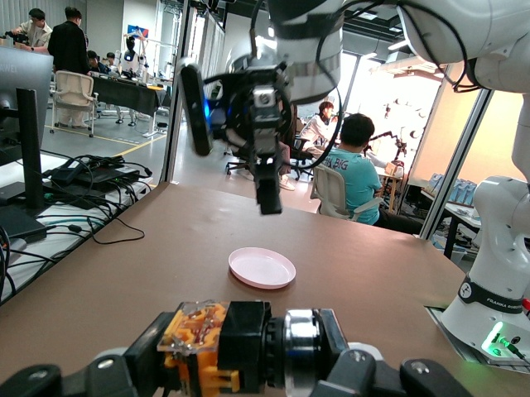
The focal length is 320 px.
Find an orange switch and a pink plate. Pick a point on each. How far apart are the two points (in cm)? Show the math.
Orange switch: pixel (199, 344), depth ≈ 11.8 cm
Pink plate: pixel (262, 267), depth ≈ 90.3 cm
Difference in the image plane ≈ 13.2 cm
Depth difference = 90.3 - 11.8 = 78.5 cm
Total distance = √(difference in the image plane² + depth difference²) = √(13.2² + 78.5²) = 79.6 cm
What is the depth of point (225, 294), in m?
0.768
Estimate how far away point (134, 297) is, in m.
0.685
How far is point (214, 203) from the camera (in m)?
1.333
